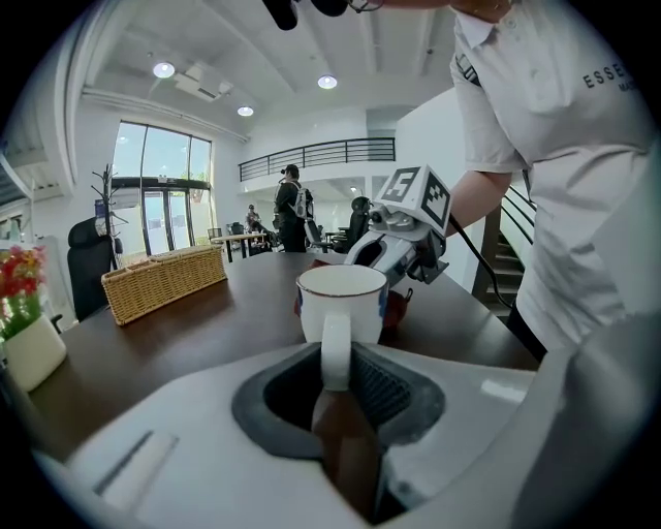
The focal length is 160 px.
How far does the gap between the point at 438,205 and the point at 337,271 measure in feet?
0.475

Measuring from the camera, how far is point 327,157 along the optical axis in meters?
4.286

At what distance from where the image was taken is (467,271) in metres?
0.995

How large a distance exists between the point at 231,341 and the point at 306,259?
0.470 meters

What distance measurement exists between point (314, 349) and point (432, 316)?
0.704ft

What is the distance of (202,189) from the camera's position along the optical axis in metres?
4.110

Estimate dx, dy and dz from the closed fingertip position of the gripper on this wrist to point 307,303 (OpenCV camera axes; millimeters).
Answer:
(-26, -24, 4)

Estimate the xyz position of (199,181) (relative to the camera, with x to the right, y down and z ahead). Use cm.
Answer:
(-443.4, -282.8, 392.7)

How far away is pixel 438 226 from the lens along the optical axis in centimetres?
15.9

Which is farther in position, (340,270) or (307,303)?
(340,270)

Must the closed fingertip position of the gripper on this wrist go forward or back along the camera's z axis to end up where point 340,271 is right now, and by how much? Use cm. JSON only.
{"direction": "forward", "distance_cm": 2.9}

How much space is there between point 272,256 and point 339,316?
2.154 feet

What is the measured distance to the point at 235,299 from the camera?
0.289 m

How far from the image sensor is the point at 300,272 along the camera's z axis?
463 mm

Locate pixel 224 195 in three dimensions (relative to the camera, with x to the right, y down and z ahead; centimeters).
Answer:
(-387.3, -251.7, 472.2)

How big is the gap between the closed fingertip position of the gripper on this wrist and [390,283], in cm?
9.7

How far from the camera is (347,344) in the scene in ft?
0.310

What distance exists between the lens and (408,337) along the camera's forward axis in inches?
7.04

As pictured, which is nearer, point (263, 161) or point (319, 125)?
point (319, 125)

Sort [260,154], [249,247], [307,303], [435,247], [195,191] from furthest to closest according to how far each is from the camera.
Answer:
[260,154], [195,191], [249,247], [435,247], [307,303]

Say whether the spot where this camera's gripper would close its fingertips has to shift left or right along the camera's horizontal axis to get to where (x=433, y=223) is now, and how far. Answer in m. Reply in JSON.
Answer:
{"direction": "right", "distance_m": 0.109}

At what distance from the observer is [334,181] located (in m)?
4.594

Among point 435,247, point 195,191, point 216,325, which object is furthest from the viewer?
point 195,191

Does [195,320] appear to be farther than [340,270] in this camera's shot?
Yes

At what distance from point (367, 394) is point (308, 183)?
554.0 cm

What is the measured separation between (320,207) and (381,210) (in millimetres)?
5711

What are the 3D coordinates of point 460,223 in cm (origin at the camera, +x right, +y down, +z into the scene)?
(20.9, -6.7, 20.4)
